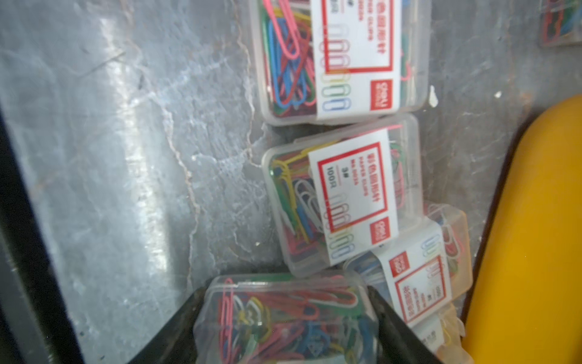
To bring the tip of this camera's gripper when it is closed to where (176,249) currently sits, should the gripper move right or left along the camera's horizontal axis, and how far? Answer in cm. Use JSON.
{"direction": "left", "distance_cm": 5.0}

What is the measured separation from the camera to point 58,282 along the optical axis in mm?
82

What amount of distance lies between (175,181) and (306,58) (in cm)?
6.9

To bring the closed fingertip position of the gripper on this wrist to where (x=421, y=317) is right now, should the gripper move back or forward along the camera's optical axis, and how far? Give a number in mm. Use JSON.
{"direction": "forward", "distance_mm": 18}

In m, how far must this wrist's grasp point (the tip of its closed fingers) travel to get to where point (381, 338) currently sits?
0.04

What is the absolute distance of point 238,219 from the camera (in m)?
0.10

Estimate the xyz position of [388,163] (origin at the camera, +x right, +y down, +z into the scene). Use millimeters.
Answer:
(43, -7, 85)

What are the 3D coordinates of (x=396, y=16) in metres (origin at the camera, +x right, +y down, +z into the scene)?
(0.040, -0.056, 0.074)

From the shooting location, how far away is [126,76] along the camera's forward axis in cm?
7.5

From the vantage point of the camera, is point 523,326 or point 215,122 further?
point 523,326

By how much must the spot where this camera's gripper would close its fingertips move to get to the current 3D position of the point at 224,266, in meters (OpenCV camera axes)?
(-0.030, -0.011, 0.006)

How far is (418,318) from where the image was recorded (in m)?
0.11

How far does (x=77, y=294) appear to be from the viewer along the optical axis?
85 mm

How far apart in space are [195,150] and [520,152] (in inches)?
7.98

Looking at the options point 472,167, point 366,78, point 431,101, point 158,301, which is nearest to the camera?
point 366,78

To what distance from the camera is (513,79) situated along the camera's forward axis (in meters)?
0.13

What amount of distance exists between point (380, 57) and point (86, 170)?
0.384ft

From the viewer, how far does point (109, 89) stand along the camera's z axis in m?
0.07

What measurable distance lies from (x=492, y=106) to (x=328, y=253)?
14.4cm

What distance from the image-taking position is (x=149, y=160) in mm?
83

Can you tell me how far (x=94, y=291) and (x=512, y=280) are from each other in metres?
0.24

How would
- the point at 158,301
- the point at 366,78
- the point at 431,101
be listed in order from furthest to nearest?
the point at 431,101, the point at 158,301, the point at 366,78

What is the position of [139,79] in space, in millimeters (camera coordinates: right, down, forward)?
(-55, -36, 77)

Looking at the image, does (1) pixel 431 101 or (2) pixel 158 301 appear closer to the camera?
(2) pixel 158 301

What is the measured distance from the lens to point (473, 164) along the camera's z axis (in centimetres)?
13.7

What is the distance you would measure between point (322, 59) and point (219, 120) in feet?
0.15

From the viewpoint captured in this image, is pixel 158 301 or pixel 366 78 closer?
pixel 366 78
